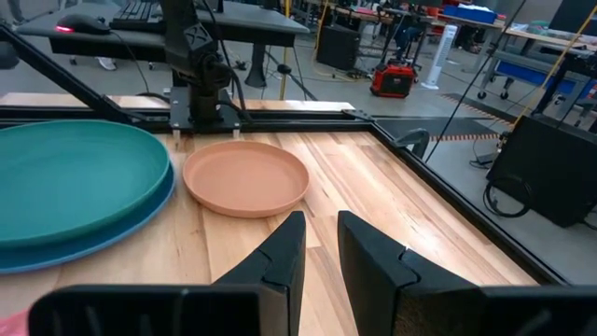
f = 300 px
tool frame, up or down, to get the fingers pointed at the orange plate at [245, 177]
Down.
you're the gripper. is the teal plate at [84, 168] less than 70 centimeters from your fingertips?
Yep.
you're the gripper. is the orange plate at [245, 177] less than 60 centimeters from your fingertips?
Yep.
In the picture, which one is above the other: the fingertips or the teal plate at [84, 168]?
The teal plate at [84, 168].
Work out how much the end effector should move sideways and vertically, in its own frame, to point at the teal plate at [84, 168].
Left 30.7 centimeters and down 8.9 centimeters.
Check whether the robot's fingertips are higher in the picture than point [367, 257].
Yep.
